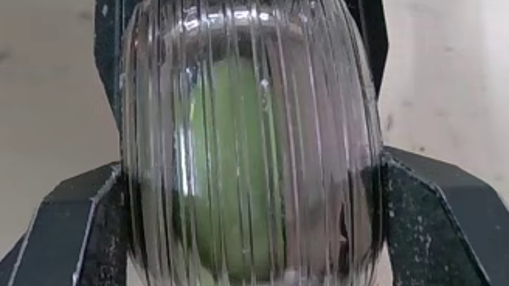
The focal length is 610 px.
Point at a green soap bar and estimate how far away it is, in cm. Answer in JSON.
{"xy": [230, 157], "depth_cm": 8.6}
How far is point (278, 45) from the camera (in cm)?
9.2
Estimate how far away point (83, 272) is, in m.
0.067
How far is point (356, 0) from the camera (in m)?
0.147
